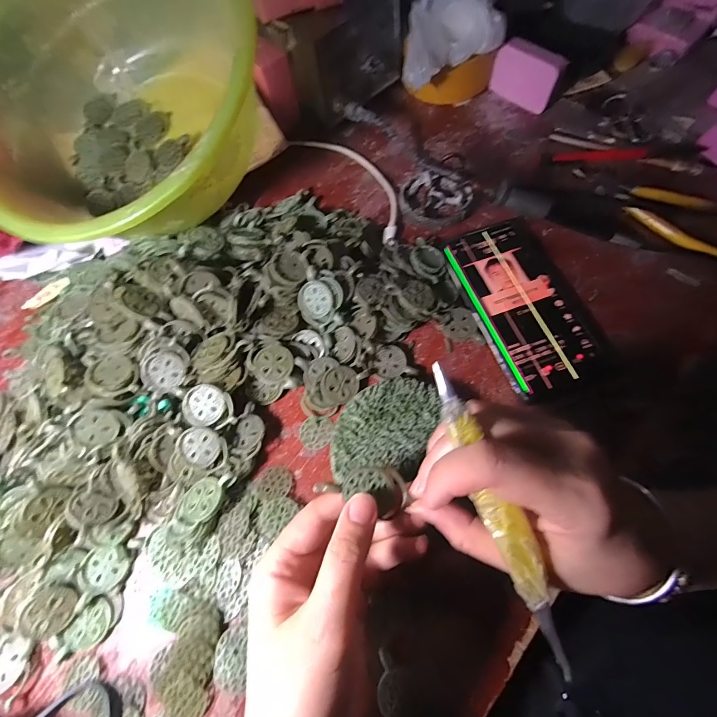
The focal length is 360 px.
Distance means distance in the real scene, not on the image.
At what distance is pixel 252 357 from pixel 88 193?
0.844 ft

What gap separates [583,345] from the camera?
0.924 ft

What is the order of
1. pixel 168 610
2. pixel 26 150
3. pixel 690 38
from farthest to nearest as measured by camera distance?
pixel 690 38 → pixel 26 150 → pixel 168 610

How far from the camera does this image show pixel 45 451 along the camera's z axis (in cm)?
25.6

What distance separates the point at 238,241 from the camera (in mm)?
308

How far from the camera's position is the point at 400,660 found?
222mm

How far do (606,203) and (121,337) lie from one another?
1.435 ft

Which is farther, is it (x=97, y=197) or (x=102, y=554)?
(x=97, y=197)

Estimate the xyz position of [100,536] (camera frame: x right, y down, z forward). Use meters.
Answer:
(-0.182, 0.125, 0.251)

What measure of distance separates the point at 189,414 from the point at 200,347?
2.02 inches

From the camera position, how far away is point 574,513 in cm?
14.4

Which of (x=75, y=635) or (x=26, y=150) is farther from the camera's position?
(x=26, y=150)

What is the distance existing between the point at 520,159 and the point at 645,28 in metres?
0.225

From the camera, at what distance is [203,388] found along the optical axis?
265 millimetres

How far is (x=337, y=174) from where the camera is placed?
0.376m

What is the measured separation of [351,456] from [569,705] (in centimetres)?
17.9

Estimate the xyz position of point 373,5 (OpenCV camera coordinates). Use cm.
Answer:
(1.4, -33.4, 33.7)

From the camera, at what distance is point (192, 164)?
0.244 metres

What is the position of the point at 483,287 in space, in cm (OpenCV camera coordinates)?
(10.8, -6.1, 30.9)

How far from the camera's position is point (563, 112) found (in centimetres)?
39.4

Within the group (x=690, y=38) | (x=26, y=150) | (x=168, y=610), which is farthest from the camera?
(x=690, y=38)

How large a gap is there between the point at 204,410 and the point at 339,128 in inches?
13.31

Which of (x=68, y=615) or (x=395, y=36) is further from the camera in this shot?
(x=395, y=36)
